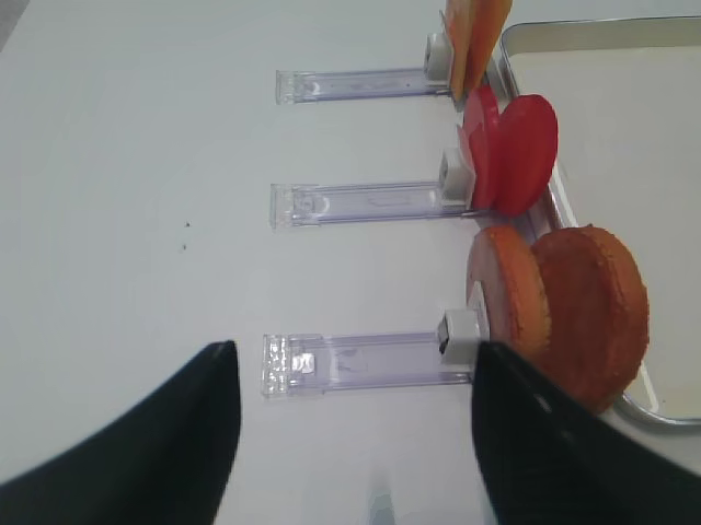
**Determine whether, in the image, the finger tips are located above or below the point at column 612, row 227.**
below

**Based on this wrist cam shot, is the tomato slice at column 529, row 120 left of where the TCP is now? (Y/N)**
N

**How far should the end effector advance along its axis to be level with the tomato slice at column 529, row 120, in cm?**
25.2cm

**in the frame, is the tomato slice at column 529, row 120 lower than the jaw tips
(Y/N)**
N

